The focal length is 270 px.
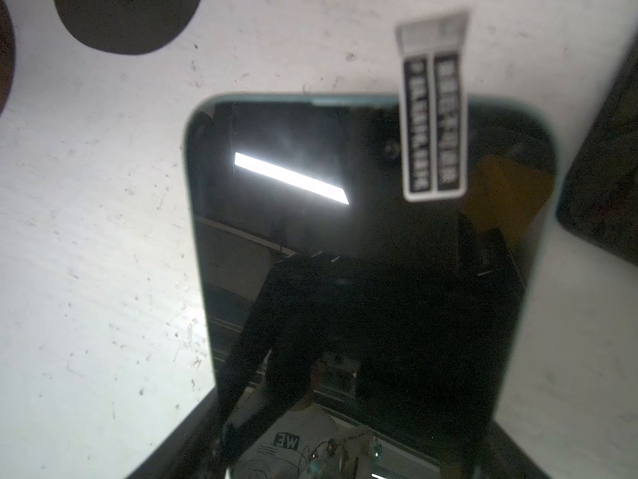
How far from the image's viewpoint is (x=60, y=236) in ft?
0.472

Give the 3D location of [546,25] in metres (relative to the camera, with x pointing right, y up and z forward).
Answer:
(0.087, 0.076, 0.095)

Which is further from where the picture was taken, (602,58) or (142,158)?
(142,158)

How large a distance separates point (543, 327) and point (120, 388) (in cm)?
18.9

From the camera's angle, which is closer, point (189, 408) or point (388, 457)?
point (388, 457)

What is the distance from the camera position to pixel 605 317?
9.3 cm

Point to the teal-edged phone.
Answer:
(371,248)

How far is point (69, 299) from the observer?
143 mm

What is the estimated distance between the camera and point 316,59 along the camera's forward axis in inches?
4.49

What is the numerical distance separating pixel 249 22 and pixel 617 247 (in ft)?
0.555

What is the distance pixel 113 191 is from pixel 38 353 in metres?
0.087

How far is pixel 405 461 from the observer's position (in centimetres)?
7.1

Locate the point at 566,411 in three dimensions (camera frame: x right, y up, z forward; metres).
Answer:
(0.095, -0.061, 0.096)

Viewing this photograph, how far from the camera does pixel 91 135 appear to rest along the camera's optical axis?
13.9 cm

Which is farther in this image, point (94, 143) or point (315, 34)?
point (94, 143)

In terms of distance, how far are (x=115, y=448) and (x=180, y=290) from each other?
0.081 meters

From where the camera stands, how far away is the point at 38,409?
5.83 inches

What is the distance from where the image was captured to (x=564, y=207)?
0.093m
